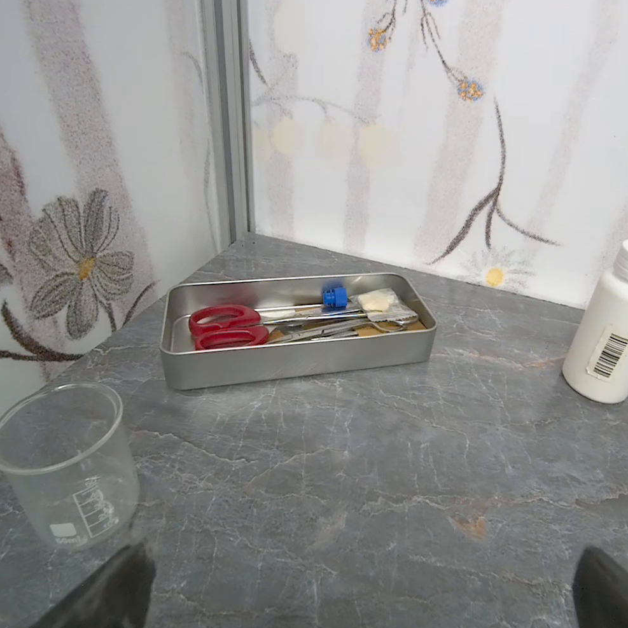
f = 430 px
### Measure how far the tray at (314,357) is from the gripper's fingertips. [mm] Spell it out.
two hundred sixteen millimetres

